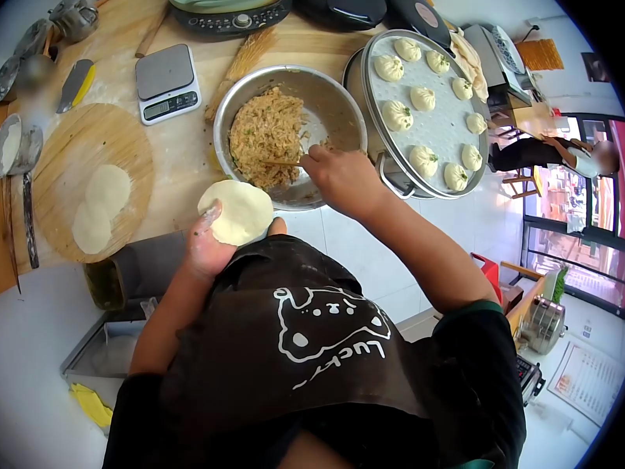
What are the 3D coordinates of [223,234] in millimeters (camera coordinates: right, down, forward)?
(-146, -1, 375)

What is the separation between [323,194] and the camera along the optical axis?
1.073 feet

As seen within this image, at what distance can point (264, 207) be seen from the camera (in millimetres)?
380

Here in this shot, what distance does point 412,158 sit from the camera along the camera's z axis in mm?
454

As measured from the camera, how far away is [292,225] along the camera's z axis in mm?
1343

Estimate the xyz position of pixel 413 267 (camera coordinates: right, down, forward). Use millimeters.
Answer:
(143, 44, 315)

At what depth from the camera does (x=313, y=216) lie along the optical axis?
138.9 centimetres

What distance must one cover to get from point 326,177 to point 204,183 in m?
0.261

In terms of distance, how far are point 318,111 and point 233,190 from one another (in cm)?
26.1

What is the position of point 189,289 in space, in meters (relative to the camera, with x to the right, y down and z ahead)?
(-0.188, 0.084, 0.326)

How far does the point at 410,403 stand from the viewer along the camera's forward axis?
0.476ft

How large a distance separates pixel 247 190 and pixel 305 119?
229 millimetres

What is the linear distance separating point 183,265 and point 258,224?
143mm

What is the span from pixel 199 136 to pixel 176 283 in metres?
0.296

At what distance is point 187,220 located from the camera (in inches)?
16.91

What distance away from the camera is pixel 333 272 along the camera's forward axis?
431 millimetres

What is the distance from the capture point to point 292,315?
0.778 feet

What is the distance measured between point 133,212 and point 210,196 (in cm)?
20.0
